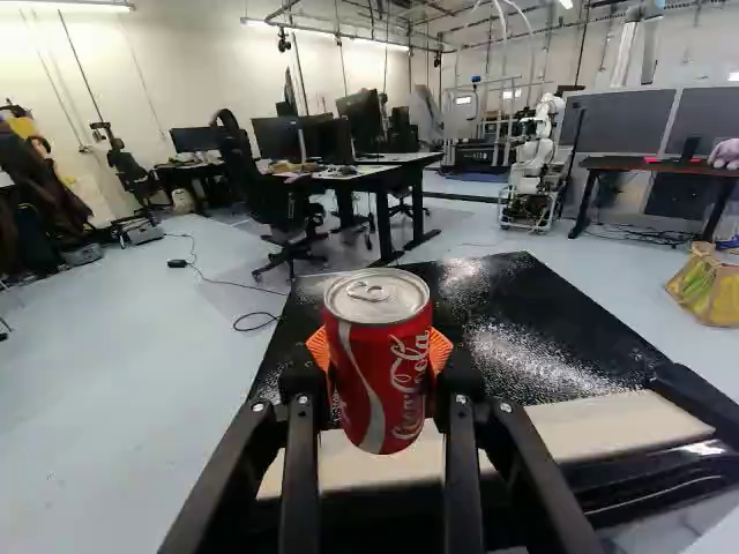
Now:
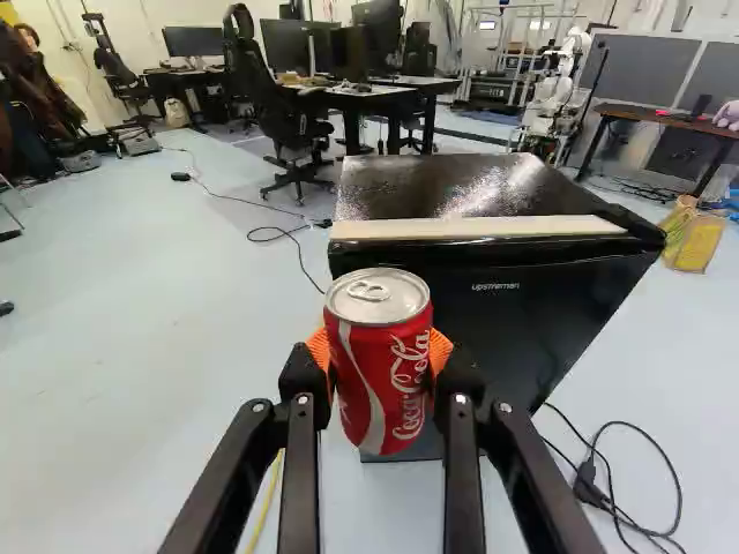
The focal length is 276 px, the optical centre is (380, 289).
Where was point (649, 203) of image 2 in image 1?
[658, 249]
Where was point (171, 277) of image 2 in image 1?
[145, 383]
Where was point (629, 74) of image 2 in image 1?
[609, 128]
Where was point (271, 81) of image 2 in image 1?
[258, 173]
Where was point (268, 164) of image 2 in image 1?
[264, 243]
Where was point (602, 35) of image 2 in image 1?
[574, 97]
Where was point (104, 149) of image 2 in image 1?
[108, 240]
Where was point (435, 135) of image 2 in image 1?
[426, 200]
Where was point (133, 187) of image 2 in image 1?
[129, 277]
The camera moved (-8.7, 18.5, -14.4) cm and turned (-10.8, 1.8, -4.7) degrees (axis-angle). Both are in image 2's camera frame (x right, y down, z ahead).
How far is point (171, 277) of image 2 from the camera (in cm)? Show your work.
In image 1: (145, 383)
Lens distortion: small
Without the rotation = (145, 383) rotated by (10.8, -1.8, 4.7) degrees = (134, 310)
Disparity in x = 134 − 171 = -37 px
Pixels from centre = 134 − 380 = -246 px
Depth = (focal length × move right − pixels from centre × move ahead) ÷ disparity = (276 × (-8.7) − (-246) × (-14.4)) ÷ (-37) = (-2401.2 − 3542.4) ÷ (-37) = -5943.6 ÷ (-37) = 160.6 cm
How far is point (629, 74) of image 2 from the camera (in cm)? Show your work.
In image 1: (609, 128)
Lens distortion: too large to triangulate
Depth ≈ 241.5 cm
